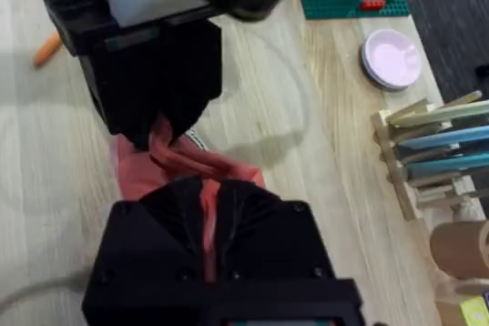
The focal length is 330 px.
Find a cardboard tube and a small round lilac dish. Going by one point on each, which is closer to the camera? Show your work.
Cardboard tube: pixel (463, 250), depth ≈ 33.6 cm
Small round lilac dish: pixel (394, 56), depth ≈ 42.1 cm
Depths: 33.6 < 42.1
Closer: cardboard tube
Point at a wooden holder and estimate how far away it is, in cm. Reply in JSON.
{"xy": [435, 149], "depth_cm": 33.1}
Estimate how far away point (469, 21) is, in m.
1.761
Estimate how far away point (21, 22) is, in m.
0.337
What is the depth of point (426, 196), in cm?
36.5
